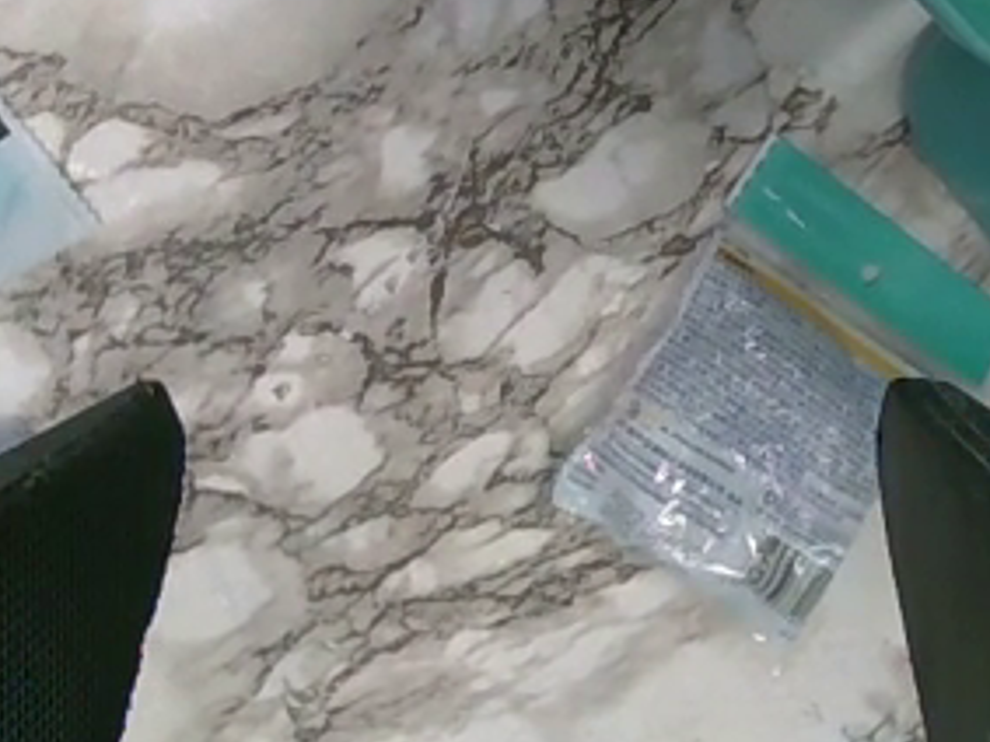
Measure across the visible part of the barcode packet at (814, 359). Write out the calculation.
Physical span ≈ 9.1 cm
Opposite edges: (682, 567), (898, 228)
Span in pixels = √((898 − 682)² + (567 − 228)²) = 402 px
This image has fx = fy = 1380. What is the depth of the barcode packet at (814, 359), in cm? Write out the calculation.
Distance from the camera = focal length × physical span / span in pixels = 1380 × 9.1 / 402 = 31.2 cm
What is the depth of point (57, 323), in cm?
29.0
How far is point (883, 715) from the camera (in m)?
0.35
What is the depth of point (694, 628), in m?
0.33
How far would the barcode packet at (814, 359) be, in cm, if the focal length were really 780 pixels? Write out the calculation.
Distance from the camera = focal length × physical span / span in pixels = 780 × 9.1 / 402 = 17.7 cm
